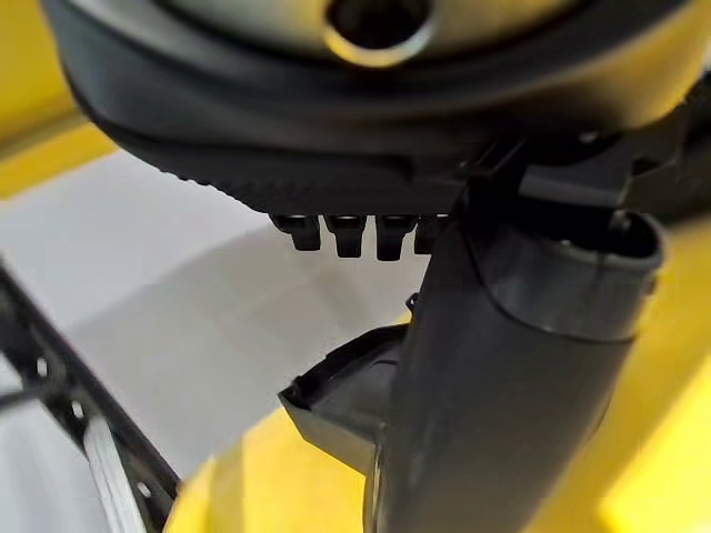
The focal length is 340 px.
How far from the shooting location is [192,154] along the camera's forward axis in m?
0.061

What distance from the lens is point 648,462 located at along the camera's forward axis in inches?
5.60

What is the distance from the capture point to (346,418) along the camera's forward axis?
0.103 m

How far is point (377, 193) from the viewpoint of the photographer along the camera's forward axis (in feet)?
0.239

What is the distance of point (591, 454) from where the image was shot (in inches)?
5.64

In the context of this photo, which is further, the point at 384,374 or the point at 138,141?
the point at 384,374

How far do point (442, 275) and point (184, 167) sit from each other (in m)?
0.053

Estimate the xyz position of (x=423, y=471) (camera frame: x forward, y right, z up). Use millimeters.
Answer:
(78, 12, -44)

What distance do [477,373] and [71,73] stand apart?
8.7 centimetres

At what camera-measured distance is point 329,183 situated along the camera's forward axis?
6.6cm

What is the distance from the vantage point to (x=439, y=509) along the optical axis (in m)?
0.082

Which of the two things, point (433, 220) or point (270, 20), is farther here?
point (433, 220)

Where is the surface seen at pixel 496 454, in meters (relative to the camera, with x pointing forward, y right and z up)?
(0.072, 0.026, -0.037)

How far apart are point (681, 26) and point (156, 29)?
68 millimetres

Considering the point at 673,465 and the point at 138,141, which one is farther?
the point at 673,465

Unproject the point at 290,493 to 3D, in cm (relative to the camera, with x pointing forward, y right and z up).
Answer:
(14.9, -3.6, -9.4)

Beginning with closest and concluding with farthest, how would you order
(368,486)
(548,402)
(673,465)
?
(548,402) → (368,486) → (673,465)

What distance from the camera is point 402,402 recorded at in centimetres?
8.0

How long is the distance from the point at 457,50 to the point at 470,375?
0.054 metres

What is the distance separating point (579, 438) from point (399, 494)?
4.4 centimetres

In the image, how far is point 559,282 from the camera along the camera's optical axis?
0.055 metres

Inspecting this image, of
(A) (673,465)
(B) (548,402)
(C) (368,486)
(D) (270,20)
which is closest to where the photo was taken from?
(D) (270,20)
